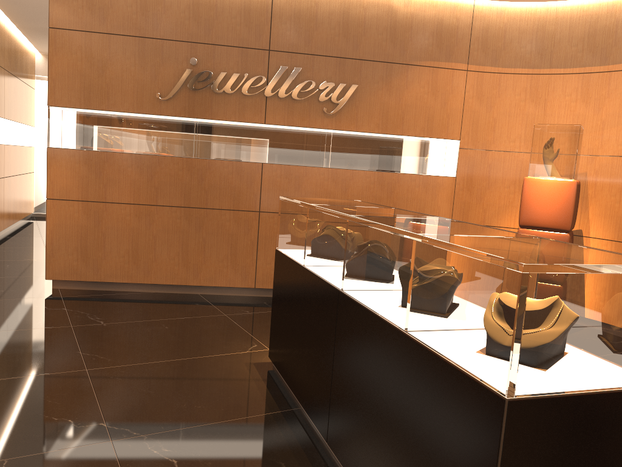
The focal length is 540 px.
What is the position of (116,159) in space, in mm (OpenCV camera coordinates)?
(-1976, -749, 5469)

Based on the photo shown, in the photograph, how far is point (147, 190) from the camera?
555 cm

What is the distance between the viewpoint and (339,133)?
5738 mm

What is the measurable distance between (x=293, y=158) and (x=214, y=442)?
3.50m

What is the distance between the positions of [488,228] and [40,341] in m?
3.37

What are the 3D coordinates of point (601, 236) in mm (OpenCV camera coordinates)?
(2944, 34, 5455)

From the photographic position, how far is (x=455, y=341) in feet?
5.61

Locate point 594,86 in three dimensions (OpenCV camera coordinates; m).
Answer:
(2.88, -1.50, 5.47)

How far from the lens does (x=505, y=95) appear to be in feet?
19.2

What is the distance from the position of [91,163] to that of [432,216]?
3897mm

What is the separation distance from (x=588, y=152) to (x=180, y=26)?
434cm

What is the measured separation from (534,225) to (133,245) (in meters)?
4.00

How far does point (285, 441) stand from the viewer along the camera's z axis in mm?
2841

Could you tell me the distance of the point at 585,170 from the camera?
556 cm

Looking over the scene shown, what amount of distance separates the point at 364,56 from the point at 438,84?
34.1 inches

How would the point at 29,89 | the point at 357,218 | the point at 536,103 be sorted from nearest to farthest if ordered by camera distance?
the point at 357,218
the point at 536,103
the point at 29,89

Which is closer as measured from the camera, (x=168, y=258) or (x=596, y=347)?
(x=596, y=347)

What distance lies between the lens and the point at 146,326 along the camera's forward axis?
4.57m

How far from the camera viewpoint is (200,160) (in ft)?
18.3

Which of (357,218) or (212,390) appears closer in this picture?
(357,218)

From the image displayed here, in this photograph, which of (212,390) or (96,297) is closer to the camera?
(212,390)

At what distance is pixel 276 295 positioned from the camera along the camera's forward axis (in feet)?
12.3

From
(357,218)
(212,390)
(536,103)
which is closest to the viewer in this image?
(357,218)
